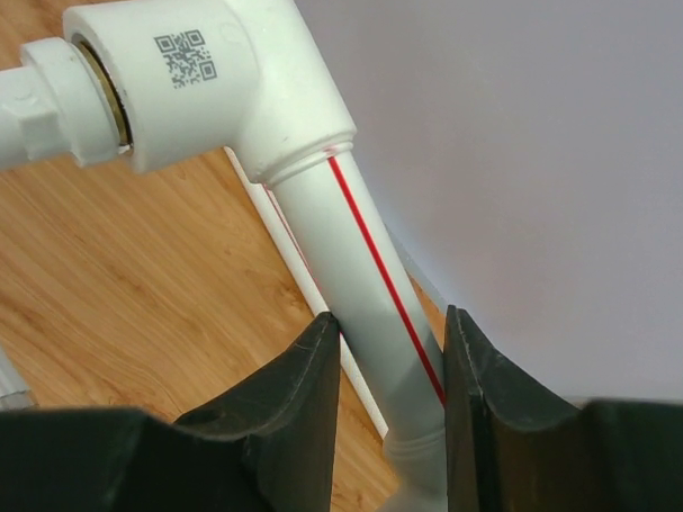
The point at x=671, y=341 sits 51.9 cm from the camera.
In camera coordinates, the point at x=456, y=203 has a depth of 57.2 cm.
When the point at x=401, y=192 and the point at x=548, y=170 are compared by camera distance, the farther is the point at x=401, y=192.
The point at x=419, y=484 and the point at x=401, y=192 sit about 50.9 cm from each other.
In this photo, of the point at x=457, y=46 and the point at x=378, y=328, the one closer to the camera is the point at x=378, y=328.
